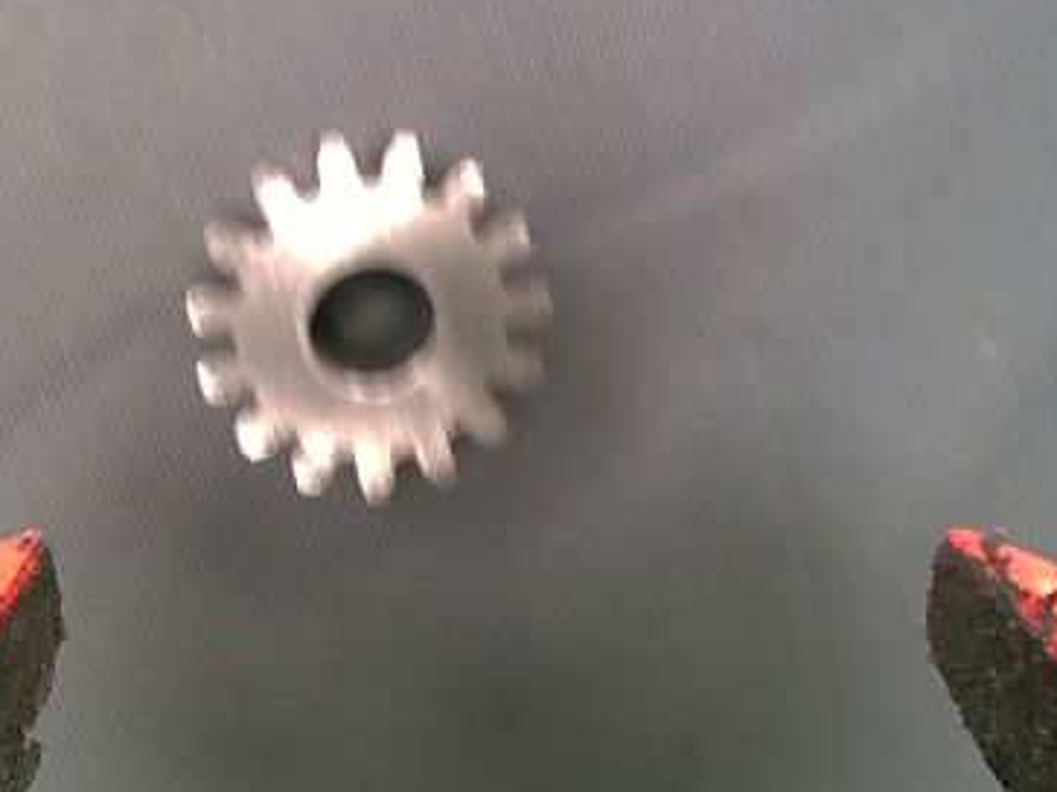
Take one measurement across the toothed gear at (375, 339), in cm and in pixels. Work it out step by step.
True size ≈ 3.8 cm
Opposite edges: (318, 175), (418, 464)
Size in the image = sqrt((418 - 318)^2 + (464 - 175)^2) = 306 px
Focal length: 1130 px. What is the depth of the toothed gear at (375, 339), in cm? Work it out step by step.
Depth = focal length * true size / size in the image = 1130 * 3.8 / 306 = 14.0 cm
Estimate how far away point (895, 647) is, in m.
0.175
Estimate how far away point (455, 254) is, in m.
0.137
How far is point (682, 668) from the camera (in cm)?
17.1
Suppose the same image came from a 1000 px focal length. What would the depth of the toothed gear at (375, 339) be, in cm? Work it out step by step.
Depth = focal length * true size / size in the image = 1000 * 3.8 / 306 = 12.4 cm
